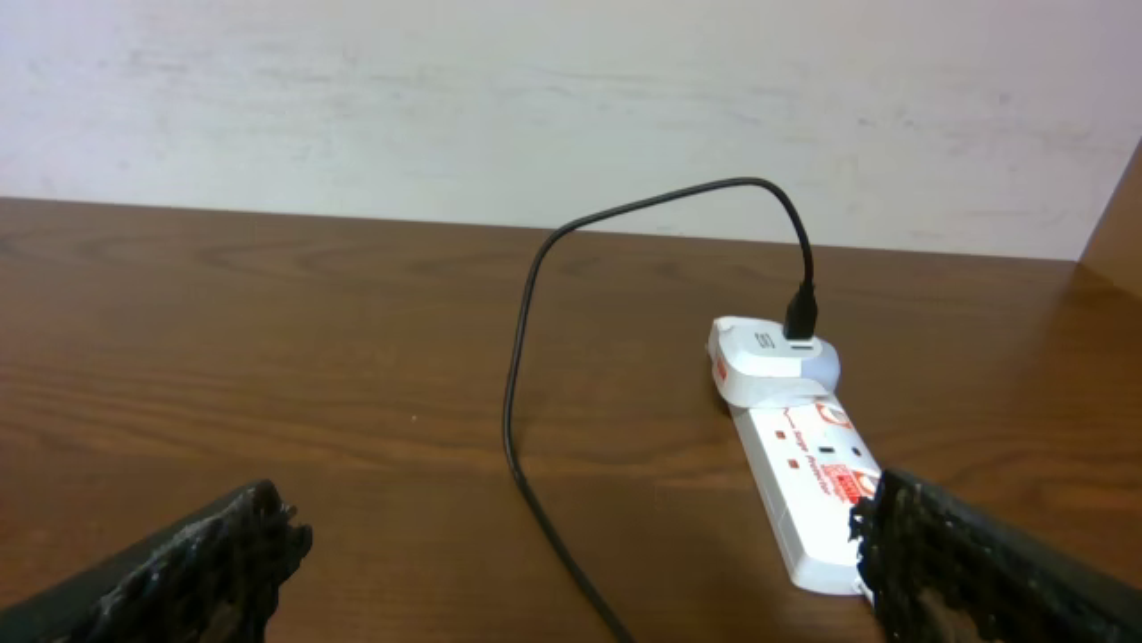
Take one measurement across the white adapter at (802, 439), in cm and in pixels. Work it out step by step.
True size ≈ 16.2 cm
Edges: (757, 319), (859, 592)
Apparent size = sqrt((859 - 757)^2 + (592 - 319)^2) = 291 px
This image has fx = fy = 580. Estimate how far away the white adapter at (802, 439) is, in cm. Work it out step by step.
Distance from the camera = focal length * true size / apparent size = 580 * 16.2 / 291 = 32.3 cm
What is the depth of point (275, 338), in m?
0.415
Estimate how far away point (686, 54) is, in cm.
53.0
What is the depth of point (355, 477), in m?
0.307
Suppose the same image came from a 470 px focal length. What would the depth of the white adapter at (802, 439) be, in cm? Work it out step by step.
Distance from the camera = focal length * true size / apparent size = 470 * 16.2 / 291 = 26.2 cm
